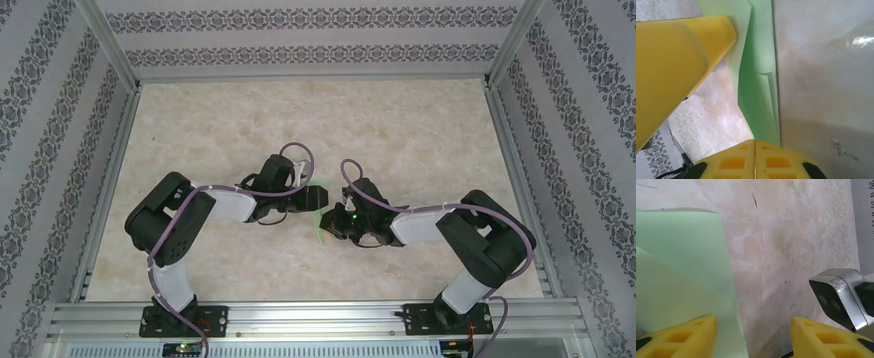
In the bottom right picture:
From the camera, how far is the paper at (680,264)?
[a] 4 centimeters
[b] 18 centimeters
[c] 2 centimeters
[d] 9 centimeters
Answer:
[d] 9 centimeters
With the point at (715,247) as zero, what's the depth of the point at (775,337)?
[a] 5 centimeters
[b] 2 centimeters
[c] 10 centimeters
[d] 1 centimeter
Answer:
[a] 5 centimeters
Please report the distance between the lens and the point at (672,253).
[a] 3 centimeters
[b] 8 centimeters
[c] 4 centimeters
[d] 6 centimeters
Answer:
[b] 8 centimeters
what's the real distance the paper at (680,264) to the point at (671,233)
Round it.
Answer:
2 centimeters
